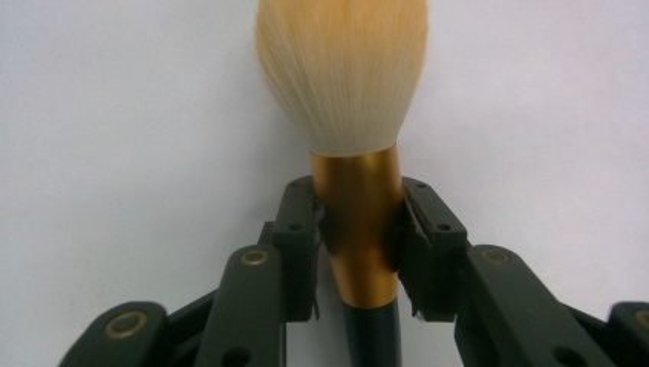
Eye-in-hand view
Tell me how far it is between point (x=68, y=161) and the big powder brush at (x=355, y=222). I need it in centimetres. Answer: 10.1 centimeters
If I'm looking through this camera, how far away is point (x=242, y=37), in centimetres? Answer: 11.9 centimeters
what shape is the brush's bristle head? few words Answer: fluffy, flaring out from a narrower base
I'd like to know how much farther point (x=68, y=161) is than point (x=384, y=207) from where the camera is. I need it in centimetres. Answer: 2.5 centimeters
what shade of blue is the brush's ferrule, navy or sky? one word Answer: Gold
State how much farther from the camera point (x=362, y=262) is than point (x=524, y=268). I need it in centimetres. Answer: 2.2 centimeters
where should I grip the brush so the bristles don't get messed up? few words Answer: by the handle or ferrule
